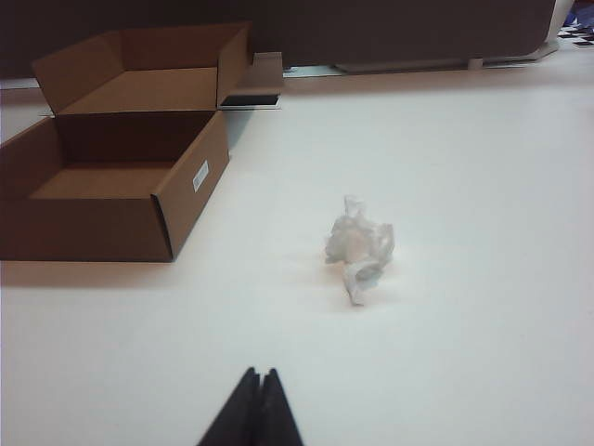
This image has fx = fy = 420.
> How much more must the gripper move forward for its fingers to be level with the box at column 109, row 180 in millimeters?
349
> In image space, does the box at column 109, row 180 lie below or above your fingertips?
above
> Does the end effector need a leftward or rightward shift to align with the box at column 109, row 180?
left
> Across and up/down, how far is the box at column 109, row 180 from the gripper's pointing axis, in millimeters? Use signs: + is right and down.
[-207, 121]
